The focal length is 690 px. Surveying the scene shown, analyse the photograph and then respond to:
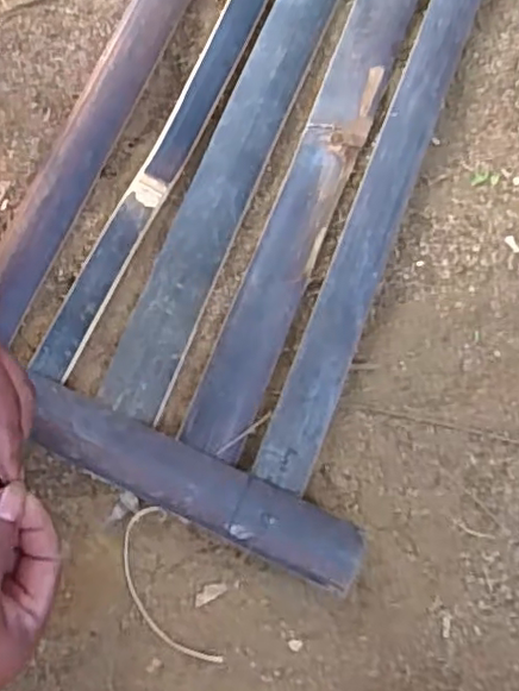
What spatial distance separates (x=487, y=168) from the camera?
508 millimetres

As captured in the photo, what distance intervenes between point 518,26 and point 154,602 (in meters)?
0.490

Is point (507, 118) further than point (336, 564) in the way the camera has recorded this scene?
Yes

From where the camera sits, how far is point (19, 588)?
0.387 m

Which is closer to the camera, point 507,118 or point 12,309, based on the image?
point 12,309

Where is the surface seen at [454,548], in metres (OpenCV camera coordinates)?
(0.125, 0.128, 0.496)

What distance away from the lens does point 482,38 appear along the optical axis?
1.675 feet

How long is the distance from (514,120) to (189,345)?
0.963ft

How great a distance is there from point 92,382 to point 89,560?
113 millimetres

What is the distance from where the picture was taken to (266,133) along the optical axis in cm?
48.7

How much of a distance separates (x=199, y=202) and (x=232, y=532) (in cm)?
21.7

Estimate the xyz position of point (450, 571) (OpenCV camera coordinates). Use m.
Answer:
(0.121, 0.141, 0.495)

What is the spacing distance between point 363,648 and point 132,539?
16.2 centimetres

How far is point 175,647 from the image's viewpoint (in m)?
0.480

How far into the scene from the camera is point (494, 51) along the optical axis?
512 millimetres

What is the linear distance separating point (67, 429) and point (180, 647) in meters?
0.155

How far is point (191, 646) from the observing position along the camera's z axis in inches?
18.91

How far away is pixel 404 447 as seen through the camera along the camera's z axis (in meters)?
0.494

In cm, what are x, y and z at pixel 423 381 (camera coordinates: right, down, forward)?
(11.0, 2.1, 49.6)

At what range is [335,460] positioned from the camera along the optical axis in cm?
48.9
